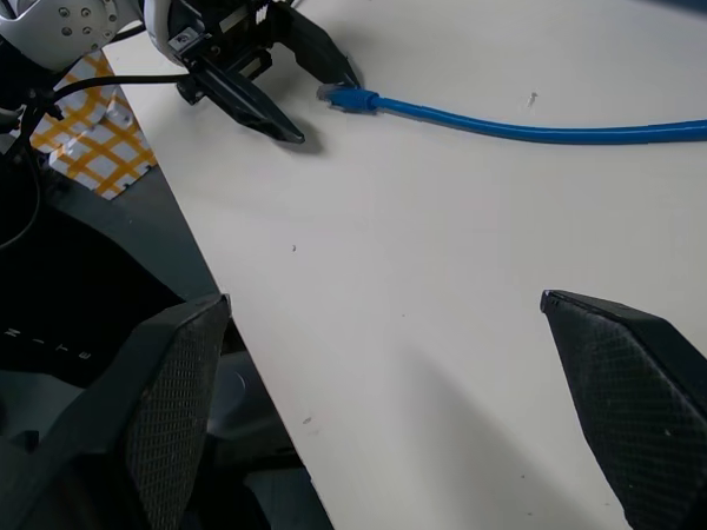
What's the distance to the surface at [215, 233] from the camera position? 272 mm
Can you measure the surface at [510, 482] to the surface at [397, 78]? 203 mm
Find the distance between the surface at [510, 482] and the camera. 142 mm
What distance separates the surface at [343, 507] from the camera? 165 mm
